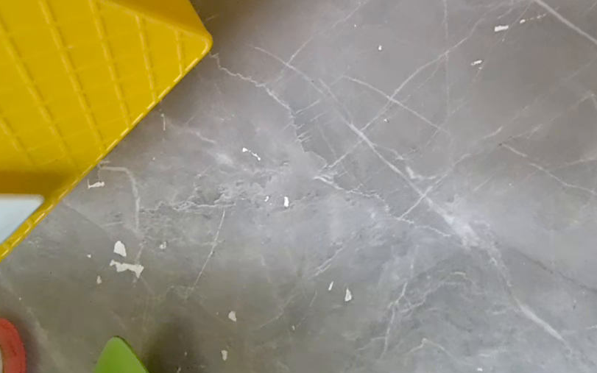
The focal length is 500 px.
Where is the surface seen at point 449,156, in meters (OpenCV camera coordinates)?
(0.067, -0.012, 0.211)

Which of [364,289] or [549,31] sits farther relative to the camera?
[364,289]

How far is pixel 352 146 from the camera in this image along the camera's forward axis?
23.7cm

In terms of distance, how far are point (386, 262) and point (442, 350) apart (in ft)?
0.140

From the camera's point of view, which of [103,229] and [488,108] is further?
[103,229]

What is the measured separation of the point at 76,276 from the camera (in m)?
0.331

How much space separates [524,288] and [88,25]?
0.174 metres

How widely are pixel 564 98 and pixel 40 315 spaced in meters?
0.315

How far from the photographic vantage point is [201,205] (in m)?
0.285

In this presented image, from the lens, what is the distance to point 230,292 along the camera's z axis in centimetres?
27.3

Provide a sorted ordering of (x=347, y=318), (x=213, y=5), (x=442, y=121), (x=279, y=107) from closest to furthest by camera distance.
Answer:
(x=442, y=121)
(x=347, y=318)
(x=279, y=107)
(x=213, y=5)

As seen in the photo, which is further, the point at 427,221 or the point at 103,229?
the point at 103,229

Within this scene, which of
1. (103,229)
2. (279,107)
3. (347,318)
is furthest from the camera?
(103,229)

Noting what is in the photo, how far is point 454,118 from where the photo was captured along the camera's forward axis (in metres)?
0.210

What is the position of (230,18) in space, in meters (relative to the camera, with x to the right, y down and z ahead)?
(-0.033, -0.085, 0.278)

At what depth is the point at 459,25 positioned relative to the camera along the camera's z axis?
20.8 centimetres

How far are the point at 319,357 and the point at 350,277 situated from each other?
0.038 m

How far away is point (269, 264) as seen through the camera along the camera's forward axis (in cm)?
26.0

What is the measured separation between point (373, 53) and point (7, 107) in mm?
138

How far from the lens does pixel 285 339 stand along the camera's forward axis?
10.01 inches

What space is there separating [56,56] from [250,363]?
16.4 cm

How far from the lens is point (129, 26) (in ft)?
0.519

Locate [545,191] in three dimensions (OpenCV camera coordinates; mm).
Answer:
(101, 3, 188)
